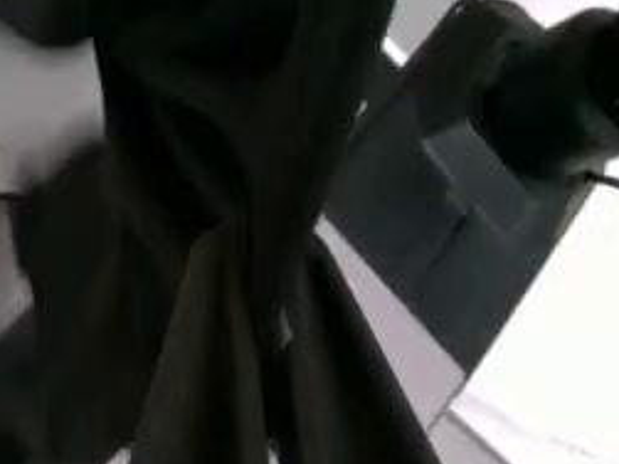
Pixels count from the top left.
Input: Give me the range from the camera to the spot at [553, 386]. Give it in millimeters. Digits only.
Output: 1110
Input: depth check: the spot at [1, 280] beyond the spot at [489, 50]?
Output: yep
Input: Need to know the nearer one: the spot at [583, 371] or the spot at [455, 40].
Output: spot at [455, 40]
